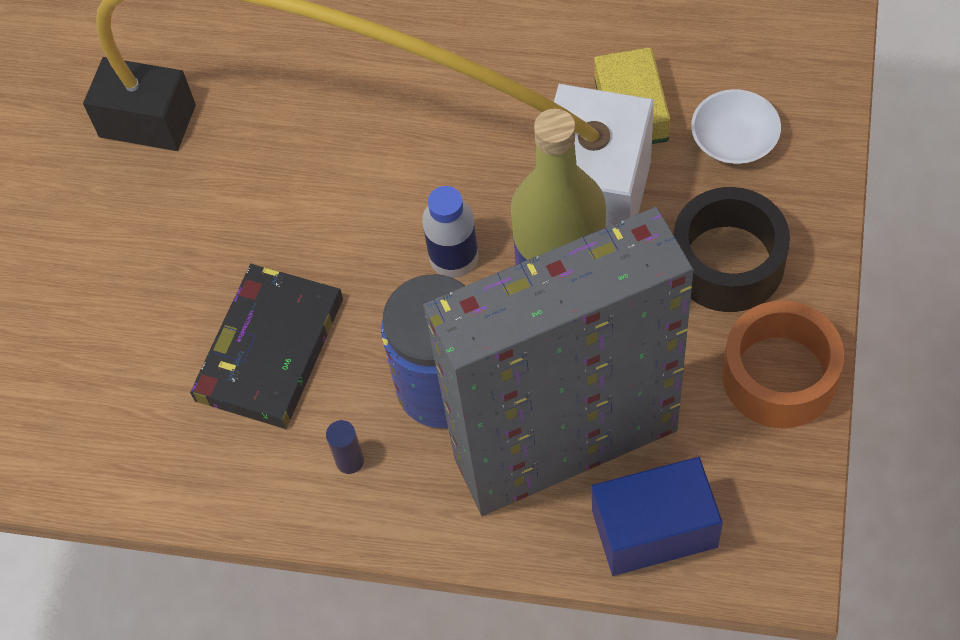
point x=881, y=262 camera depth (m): 2.28
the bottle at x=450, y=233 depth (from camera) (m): 1.45
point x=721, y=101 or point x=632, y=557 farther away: point x=721, y=101
